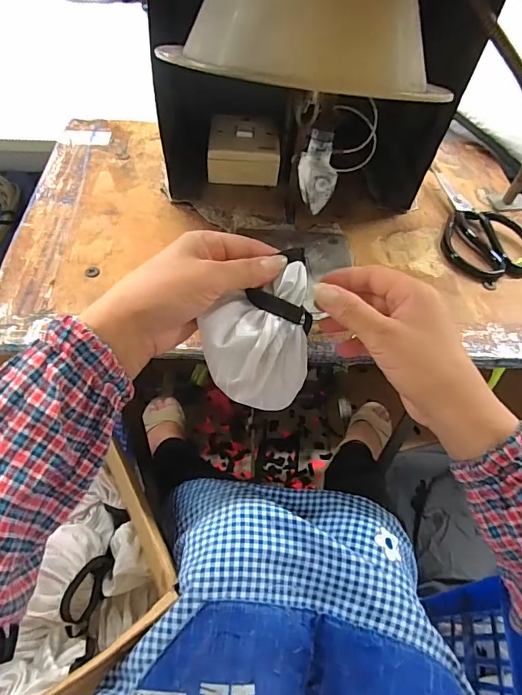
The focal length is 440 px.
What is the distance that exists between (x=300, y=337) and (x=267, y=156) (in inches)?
11.38

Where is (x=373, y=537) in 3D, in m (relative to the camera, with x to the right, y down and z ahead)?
(0.120, 0.203, 0.465)

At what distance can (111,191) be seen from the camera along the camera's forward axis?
1.731 ft

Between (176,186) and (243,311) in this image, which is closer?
(243,311)

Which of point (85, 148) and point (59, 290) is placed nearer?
point (59, 290)

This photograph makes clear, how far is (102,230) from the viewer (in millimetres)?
485

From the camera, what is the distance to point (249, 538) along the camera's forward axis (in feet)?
1.459

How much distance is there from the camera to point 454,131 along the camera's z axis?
66.8cm

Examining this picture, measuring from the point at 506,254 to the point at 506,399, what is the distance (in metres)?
1.018

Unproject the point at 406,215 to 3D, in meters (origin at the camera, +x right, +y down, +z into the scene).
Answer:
(0.180, -0.164, 0.540)

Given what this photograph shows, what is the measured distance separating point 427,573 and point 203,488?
73.0 centimetres

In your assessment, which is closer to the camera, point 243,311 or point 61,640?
point 243,311

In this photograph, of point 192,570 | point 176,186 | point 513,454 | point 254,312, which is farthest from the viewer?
point 176,186

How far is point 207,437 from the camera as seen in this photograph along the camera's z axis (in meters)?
1.152

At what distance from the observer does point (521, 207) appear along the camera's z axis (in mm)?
567

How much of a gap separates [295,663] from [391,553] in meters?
0.142

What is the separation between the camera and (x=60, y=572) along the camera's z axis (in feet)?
1.943

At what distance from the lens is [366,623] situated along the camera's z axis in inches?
16.49

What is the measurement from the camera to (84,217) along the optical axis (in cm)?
49.5

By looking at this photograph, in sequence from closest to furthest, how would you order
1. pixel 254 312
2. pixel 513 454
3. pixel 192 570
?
pixel 513 454, pixel 254 312, pixel 192 570

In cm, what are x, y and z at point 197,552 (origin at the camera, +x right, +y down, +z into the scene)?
(-6.5, 20.9, 44.4)

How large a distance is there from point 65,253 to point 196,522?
1.073 ft

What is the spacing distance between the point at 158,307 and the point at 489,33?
392mm
